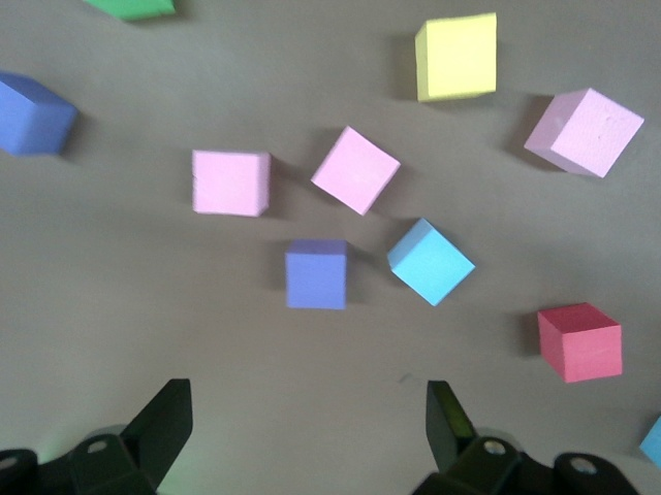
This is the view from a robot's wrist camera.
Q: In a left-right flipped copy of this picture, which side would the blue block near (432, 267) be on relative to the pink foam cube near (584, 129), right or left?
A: right
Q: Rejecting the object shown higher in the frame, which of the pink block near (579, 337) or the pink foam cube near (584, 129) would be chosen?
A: the pink block
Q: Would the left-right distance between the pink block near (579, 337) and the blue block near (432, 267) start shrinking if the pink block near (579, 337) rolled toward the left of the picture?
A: yes
